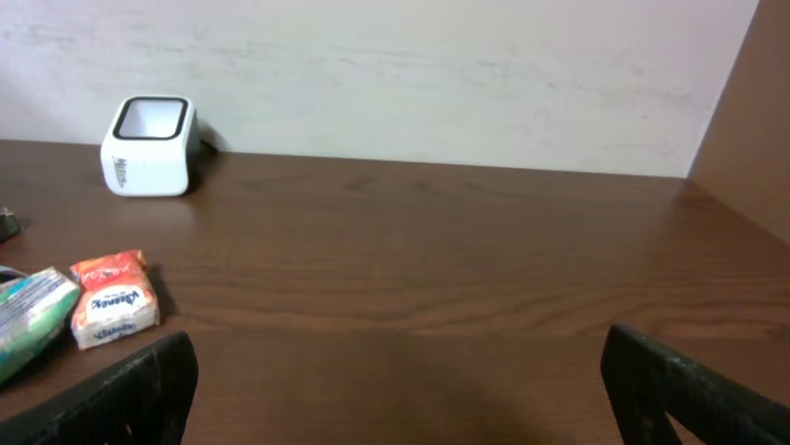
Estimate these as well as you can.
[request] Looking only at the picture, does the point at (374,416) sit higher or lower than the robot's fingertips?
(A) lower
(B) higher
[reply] (A) lower
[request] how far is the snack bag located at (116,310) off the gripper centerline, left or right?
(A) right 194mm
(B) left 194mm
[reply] (B) left 194mm
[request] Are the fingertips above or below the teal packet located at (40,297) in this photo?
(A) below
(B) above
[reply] (A) below
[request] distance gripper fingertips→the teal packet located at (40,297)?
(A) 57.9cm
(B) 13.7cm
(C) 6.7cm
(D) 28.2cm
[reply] (D) 28.2cm
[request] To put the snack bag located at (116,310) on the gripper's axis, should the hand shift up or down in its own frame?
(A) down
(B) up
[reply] (A) down
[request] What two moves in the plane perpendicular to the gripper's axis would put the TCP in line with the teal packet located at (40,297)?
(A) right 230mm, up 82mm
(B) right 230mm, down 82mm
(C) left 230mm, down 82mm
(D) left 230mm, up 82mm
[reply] (C) left 230mm, down 82mm
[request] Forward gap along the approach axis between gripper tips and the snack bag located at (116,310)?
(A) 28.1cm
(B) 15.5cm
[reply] (B) 15.5cm
